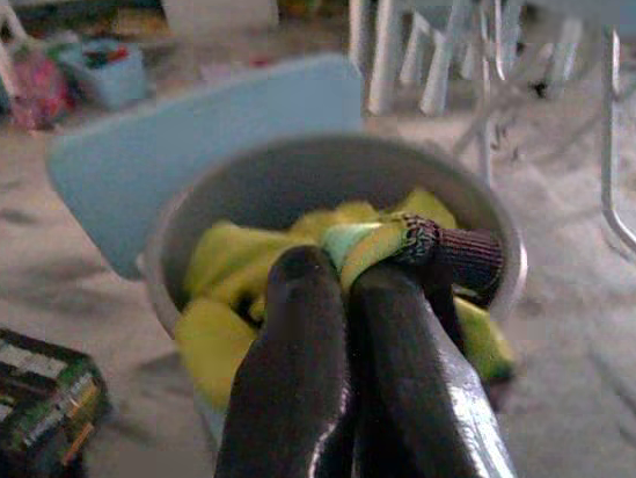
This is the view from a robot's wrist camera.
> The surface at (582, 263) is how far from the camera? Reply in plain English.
Measured from the camera, the surface at (582, 263) is 1194 mm away.
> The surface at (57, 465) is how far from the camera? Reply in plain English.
Measured from the camera, the surface at (57, 465) is 800 mm away.
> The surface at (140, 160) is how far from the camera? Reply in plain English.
Measured from the camera, the surface at (140, 160) is 480 mm away.
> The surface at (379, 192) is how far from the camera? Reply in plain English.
Measured from the camera, the surface at (379, 192) is 546 mm away.
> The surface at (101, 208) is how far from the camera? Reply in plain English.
Measured from the camera, the surface at (101, 208) is 474 mm away.
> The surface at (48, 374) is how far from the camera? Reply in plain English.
Measured from the camera, the surface at (48, 374) is 821 mm away.
